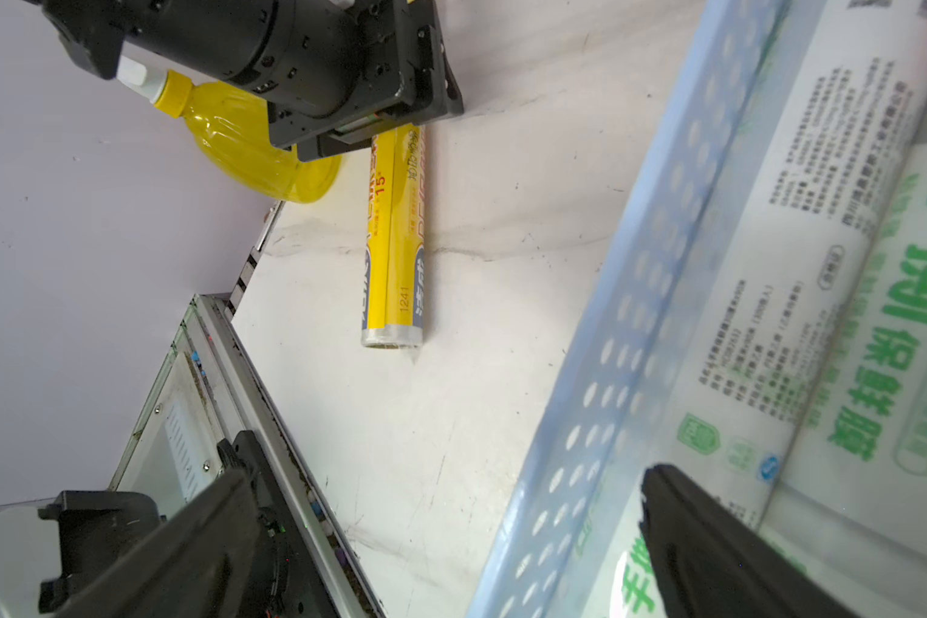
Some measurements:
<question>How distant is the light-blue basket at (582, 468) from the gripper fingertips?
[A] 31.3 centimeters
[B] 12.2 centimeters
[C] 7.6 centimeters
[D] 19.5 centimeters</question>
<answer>C</answer>
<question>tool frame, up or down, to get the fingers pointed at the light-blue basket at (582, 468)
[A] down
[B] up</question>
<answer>A</answer>
